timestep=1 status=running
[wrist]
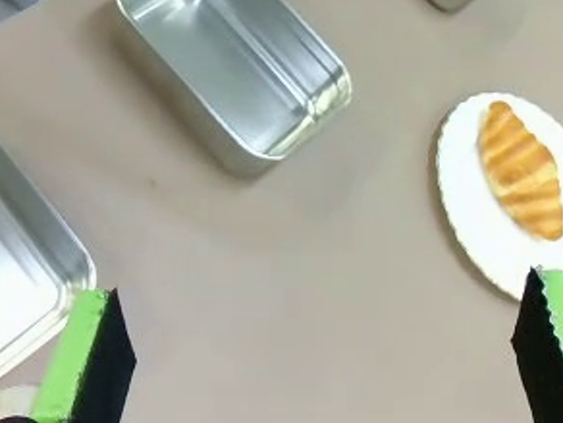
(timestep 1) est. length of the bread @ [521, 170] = 15cm
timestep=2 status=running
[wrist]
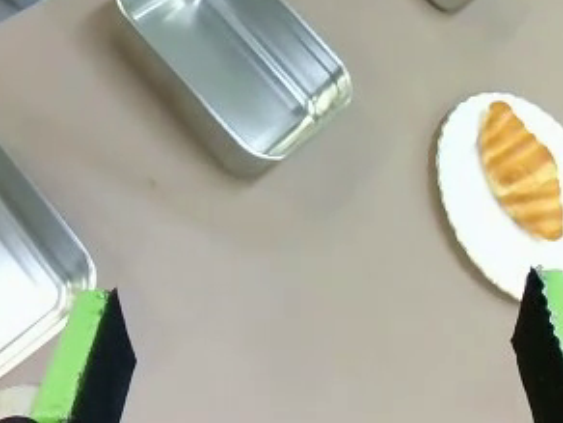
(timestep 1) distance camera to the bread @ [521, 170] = 64cm
